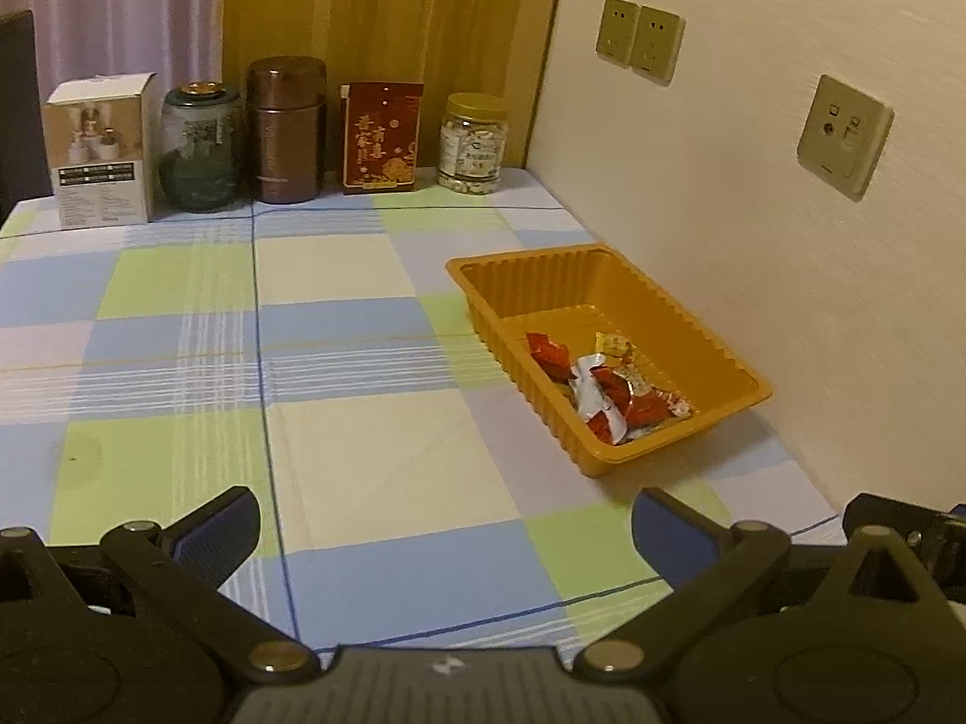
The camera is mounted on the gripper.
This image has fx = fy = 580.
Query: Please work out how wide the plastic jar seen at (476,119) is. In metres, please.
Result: Probably around 0.096 metres.
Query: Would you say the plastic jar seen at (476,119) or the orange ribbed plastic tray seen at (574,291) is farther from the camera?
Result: The farther one is the plastic jar.
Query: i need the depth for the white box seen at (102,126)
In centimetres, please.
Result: The depth is 57.8 centimetres.
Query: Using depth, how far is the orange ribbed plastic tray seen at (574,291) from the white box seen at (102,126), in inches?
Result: The distance is about 24.0 inches.
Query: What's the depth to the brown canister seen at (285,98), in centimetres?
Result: Maybe 67.5 centimetres.
